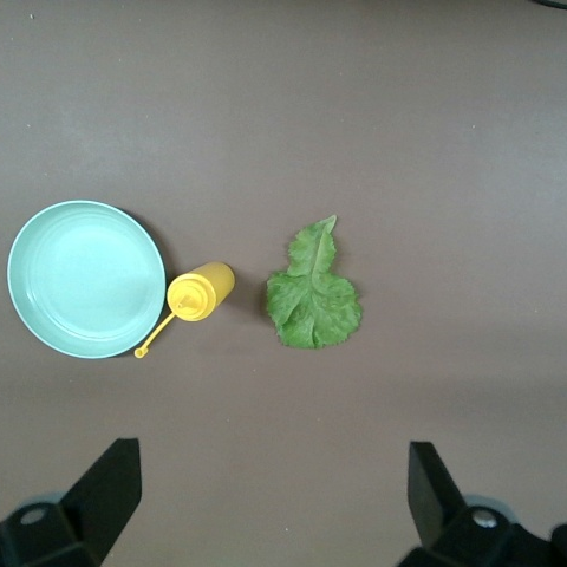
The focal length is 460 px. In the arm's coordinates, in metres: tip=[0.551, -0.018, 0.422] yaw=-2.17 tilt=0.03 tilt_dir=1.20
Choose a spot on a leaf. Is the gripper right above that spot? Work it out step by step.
Leaf: pixel (312, 304)
Where the gripper would land: (306, 293)
Offset right in the picture ≈ 0.007 m
Offset up in the picture ≈ -0.014 m
Picture right, in the arm's axes = (cos(yaw), sin(yaw)) = (cos(-2.17), sin(-2.17)) = (-0.564, -0.826)
Picture up, in the arm's axes = (-sin(yaw), cos(yaw)) = (0.826, -0.564)
Move = offset right × picture right + offset up × picture up = 0.007 × (-0.564, -0.826) + (-0.014) × (0.826, -0.564) = (-0.016, 0.002) m
New position = tip + move = (0.551, -0.018) + (-0.016, 0.002) = (0.535, -0.016) m
Length of the move = √((-0.016)² + 0.002²) = 0.016 m
Lined up (within 0.02 m)? 0.016 < 0.02, so yes
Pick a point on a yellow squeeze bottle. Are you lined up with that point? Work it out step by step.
Yellow squeeze bottle: pixel (200, 289)
Where the gripper would land: (306, 293)
Offset right in the picture ≈ -0.097 m
Offset up in the picture ≈ 0.023 m
Picture right, in the arm's axes = (cos(yaw), sin(yaw)) = (cos(-2.17), sin(-2.17)) = (-0.564, -0.826)
Picture up, in the arm's axes = (-sin(yaw), cos(yaw)) = (0.826, -0.564)
Move = offset right × picture right + offset up × picture up = -0.097 × (-0.564, -0.826) + 0.023 × (0.826, -0.564) = (0.074, 0.067) m
New position = tip + move = (0.551, -0.018) + (0.074, 0.067) = (0.625, 0.049) m
Length of the move = √(0.074² + 0.067²) = 0.100 m
Lined up (within 0.02 m)? 0.100 ≥ 0.02, so no
